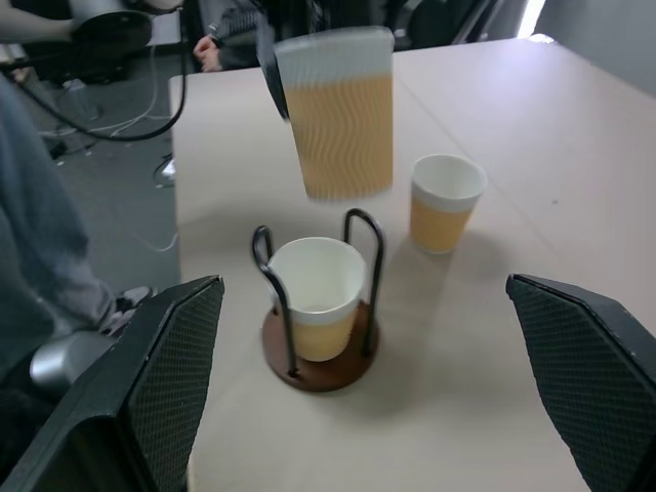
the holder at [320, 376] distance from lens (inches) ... 13.1
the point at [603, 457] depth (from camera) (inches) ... 2.7
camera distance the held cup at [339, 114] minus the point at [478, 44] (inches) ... -24.9
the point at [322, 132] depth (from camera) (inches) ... 8.6
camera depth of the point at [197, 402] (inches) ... 3.3
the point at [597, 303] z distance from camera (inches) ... 3.0
